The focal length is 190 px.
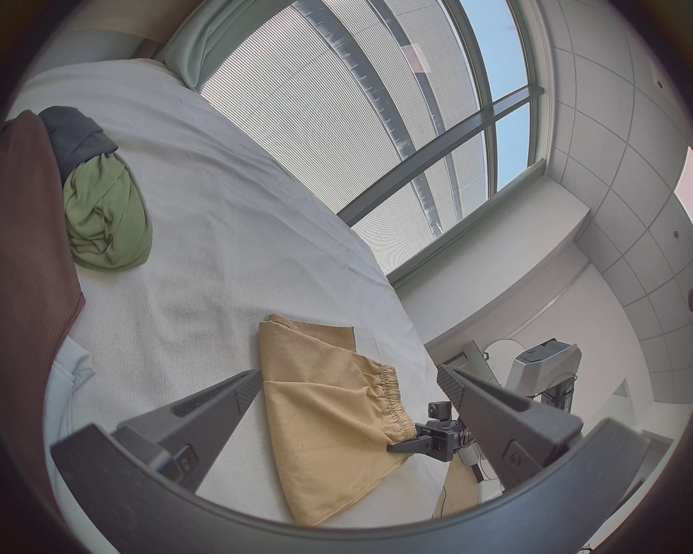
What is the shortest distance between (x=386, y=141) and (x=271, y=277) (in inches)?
52.92

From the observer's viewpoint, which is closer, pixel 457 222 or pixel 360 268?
pixel 360 268

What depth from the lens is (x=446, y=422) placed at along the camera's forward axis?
0.795 feet

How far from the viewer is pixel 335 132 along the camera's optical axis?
3.218 feet

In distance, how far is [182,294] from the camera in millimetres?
161

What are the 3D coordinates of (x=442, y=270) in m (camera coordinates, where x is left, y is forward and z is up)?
(-1.092, 1.986, 0.088)

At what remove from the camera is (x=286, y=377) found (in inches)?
7.30

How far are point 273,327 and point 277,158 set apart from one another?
1.141 metres

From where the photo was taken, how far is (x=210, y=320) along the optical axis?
0.174 metres

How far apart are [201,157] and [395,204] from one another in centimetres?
143.9

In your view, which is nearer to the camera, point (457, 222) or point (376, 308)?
point (376, 308)

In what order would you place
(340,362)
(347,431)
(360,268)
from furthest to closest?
(360,268)
(340,362)
(347,431)

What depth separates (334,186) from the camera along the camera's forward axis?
1293 mm

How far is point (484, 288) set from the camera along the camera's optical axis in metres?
1.702

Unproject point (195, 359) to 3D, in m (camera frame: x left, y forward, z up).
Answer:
(0.143, 0.138, -0.077)

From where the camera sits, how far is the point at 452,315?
1807mm

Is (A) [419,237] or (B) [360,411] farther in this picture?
(A) [419,237]

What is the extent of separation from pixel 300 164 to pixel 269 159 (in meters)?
0.348

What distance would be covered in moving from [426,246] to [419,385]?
67.68 inches

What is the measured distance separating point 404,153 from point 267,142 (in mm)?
995

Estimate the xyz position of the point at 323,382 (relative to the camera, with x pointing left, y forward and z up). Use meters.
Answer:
(0.029, 0.218, -0.132)

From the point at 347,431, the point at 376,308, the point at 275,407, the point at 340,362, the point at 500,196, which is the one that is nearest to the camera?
the point at 275,407

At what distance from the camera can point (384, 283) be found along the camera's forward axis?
3.980 feet
